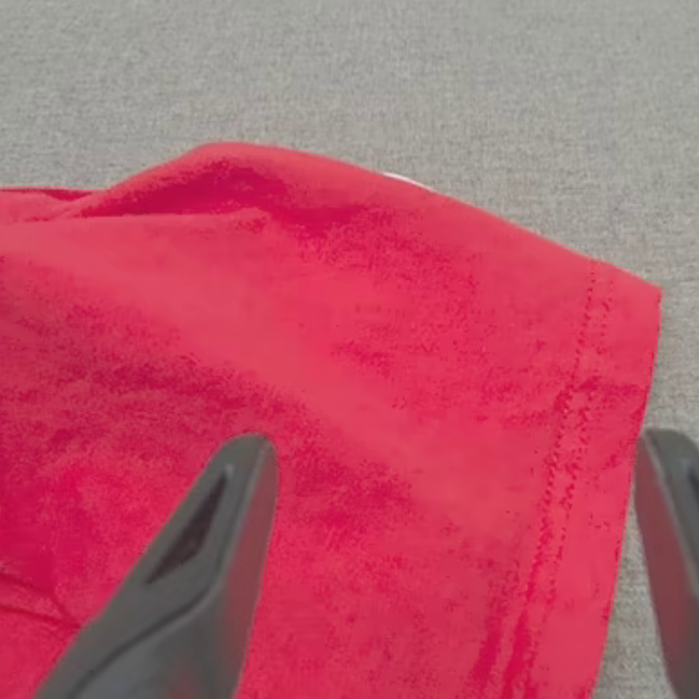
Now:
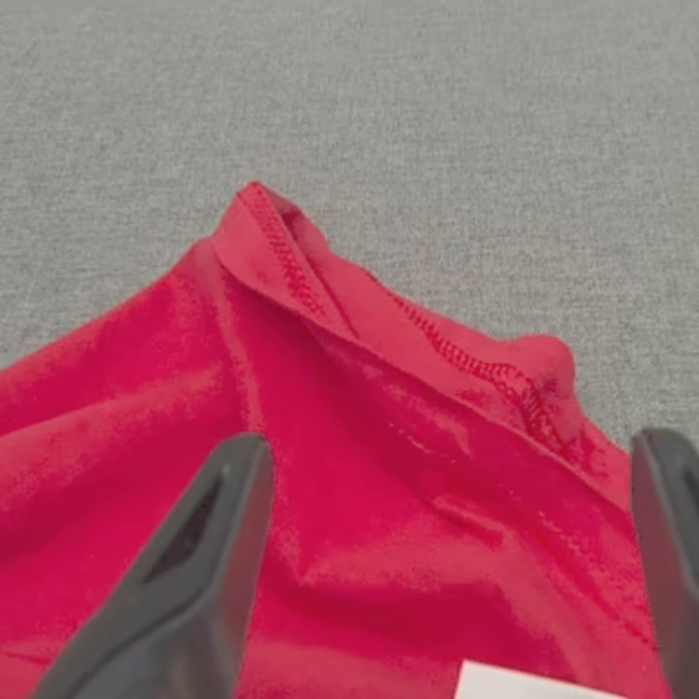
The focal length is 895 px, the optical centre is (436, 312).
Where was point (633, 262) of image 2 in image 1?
[622, 158]
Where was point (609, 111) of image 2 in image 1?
[602, 34]
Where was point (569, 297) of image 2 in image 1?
[563, 186]
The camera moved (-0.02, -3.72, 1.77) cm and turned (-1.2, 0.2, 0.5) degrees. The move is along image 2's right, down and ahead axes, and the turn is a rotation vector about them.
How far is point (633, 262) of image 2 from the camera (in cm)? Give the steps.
Match in image 1: (622, 158)
Lens distortion: small
Corrected for the turn = (622, 158) rotated by (1.2, -0.2, -0.5) degrees = (618, 137)
Shift in y = 137 - 262 = -125 px
Pixels from centre = 137 - 312 = -175 px
Depth = (focal length × move down - pixels from centre × move ahead) / shift = (895 × (-3.72) - (-175) × 1.77) / (-125) = (-3329.4 - (-309.75)) / (-125) = -3019.65 / (-125) = 24.2 cm
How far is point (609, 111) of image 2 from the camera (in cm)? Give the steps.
Match in image 1: (602, 34)
Lens distortion: small
Corrected for the turn = (602, 34) rotated by (1.2, -0.2, -0.5) degrees = (597, 12)
Shift in y = 12 - 111 = -99 px
Pixels from centre = 12 - 312 = -300 px
Depth = (focal length × move down - pixels from centre × move ahead) / shift = (895 × (-3.72) - (-300) × 1.77) / (-99) = (-3329.4 - (-531)) / (-99) = -2798.4 / (-99) = 28.3 cm
